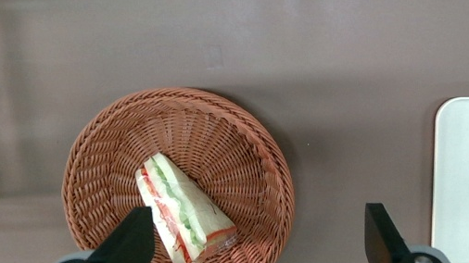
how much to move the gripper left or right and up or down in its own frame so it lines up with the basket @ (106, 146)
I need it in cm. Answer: left: 22 centimeters; down: 9 centimeters
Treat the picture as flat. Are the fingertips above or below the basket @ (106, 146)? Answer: below
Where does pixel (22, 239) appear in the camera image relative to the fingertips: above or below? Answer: below
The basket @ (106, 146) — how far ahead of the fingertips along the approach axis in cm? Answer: about 31 centimeters
